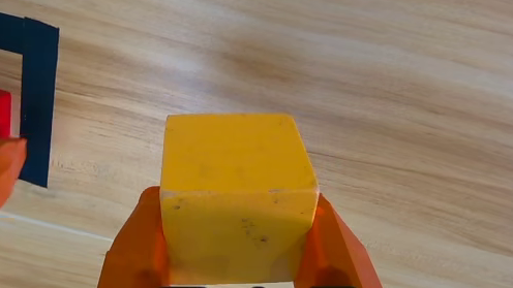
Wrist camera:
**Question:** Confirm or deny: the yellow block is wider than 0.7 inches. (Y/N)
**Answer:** Y

